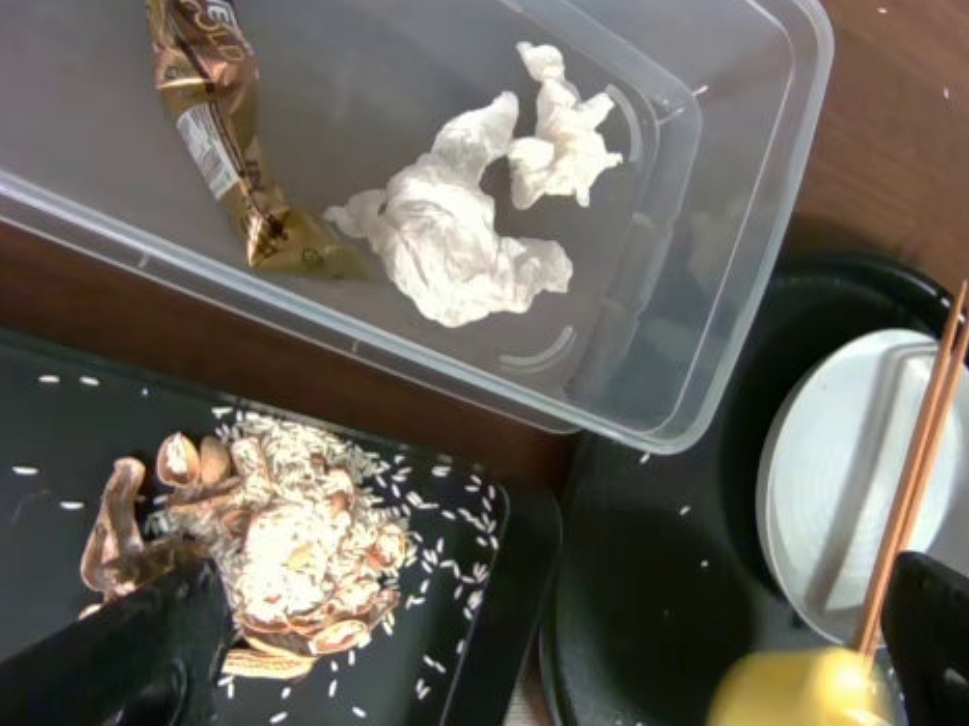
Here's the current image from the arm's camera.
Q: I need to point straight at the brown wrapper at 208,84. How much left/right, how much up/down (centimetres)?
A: 12.4 to the left, then 5.4 up
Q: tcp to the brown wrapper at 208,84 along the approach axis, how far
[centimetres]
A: 18.2
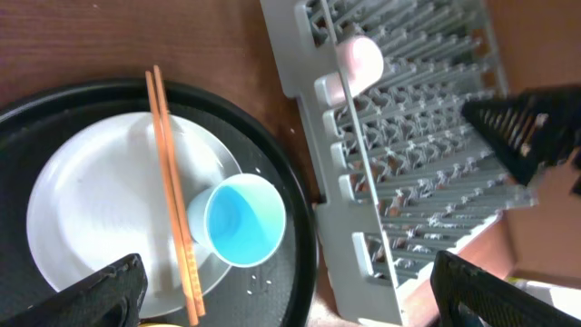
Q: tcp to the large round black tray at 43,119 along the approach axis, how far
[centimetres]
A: 17.0
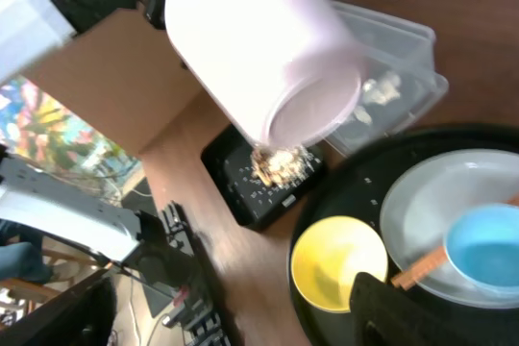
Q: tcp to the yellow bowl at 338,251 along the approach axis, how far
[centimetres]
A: 27.4
